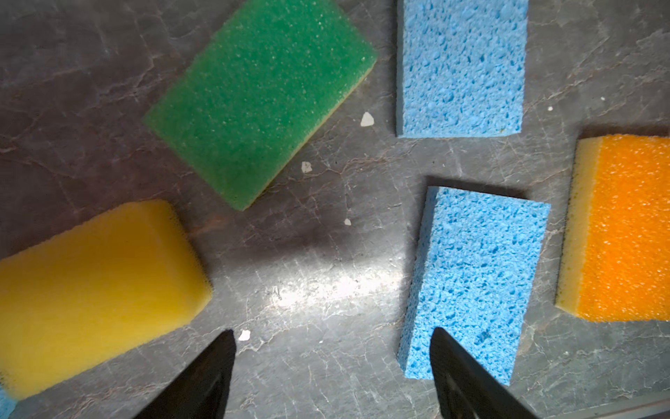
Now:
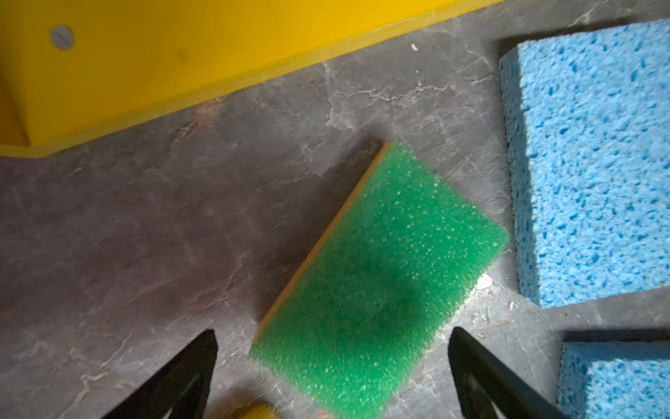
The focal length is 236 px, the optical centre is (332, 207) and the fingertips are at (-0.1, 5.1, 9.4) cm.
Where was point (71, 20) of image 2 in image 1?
out of view
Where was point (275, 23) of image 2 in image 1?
out of view
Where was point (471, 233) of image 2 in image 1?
[344, 44]
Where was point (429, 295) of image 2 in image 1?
[306, 95]
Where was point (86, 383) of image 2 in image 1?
out of view
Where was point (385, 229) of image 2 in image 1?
[269, 26]
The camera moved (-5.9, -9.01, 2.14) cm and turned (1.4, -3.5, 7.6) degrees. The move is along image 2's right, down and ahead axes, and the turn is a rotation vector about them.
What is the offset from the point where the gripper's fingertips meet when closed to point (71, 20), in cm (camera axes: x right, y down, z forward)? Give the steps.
Same point in image 1: out of view, so can't triangulate
Estimated depth ≈ 10.2 cm
Right of the camera ≈ -11.3 cm
Down from the camera ≈ -7.6 cm
Offset = (right, down, depth) - fingertips = (-11.3, -7.6, 10.2) - (-0.1, 5.1, 9.4) = (-11.2, -12.7, 0.8) cm
Would closing now pinch that exact spot? no
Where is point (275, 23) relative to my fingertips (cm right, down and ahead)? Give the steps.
Same point in image 1: out of view, so can't triangulate
Estimated depth ≈ 10.5 cm
Right of the camera ≈ -2.5 cm
Down from the camera ≈ -7.7 cm
Offset = (right, down, depth) - fingertips = (-2.5, -7.7, 10.5) - (-0.1, 5.1, 9.4) = (-2.4, -12.8, 1.1) cm
Would closing now pinch that exact spot? no
